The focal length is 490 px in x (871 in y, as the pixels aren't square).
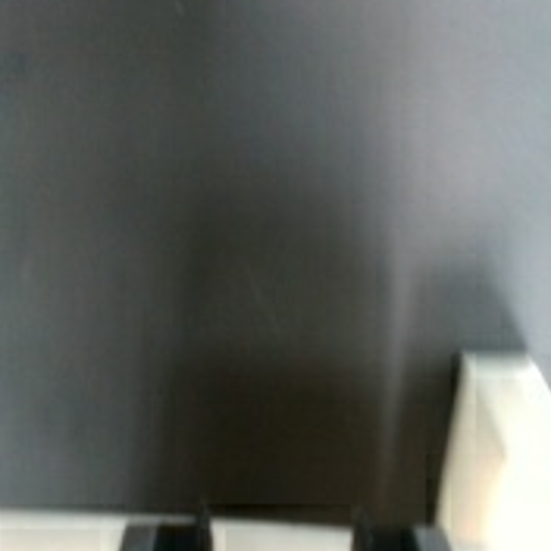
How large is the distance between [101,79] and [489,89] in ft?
0.29

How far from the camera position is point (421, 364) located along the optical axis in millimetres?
138

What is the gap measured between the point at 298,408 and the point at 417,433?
0.04 metres

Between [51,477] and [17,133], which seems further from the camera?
[51,477]

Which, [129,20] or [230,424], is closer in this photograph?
[129,20]

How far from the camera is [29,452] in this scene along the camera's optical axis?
0.456 feet

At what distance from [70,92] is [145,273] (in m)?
0.03

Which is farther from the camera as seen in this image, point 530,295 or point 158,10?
point 530,295

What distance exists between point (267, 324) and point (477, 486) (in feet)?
0.20

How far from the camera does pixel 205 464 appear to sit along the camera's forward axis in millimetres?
143

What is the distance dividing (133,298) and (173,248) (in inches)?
0.55

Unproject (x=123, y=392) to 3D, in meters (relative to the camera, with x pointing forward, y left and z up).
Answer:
(0.135, 0.042, -0.018)

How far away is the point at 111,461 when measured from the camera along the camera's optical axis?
0.14 m

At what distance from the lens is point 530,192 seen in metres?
0.12

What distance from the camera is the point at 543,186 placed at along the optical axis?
125 millimetres

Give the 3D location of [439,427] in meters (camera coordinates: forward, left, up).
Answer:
(0.144, -0.047, -0.025)

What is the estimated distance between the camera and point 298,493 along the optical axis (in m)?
0.15

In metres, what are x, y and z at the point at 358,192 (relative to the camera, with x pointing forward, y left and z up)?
(0.122, -0.020, 0.011)

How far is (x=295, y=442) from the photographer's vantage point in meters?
0.14

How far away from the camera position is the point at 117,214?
0.12 m

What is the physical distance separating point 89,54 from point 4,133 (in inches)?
0.92
